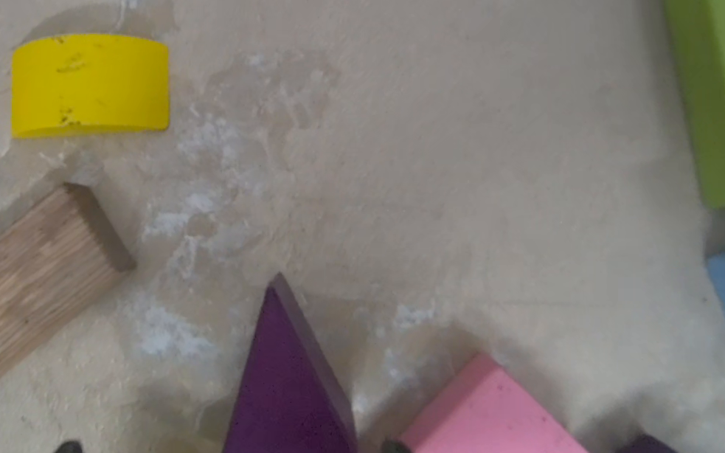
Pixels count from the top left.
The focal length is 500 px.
Prompt: does the surface at (51, 12) exceed 30 centimeters in distance from the camera
Yes or no?
Response: no

Prompt: does the purple wedge near (279, 418) exceed 20 centimeters in distance from the camera
Yes or no?
Response: no

Prompt: does the surface at (661, 127) exceed 20 centimeters in distance from the camera
Yes or no?
Response: no

Prompt: does the surface at (365, 448) exceed 28 centimeters in distance from the camera
Yes or no?
Response: no

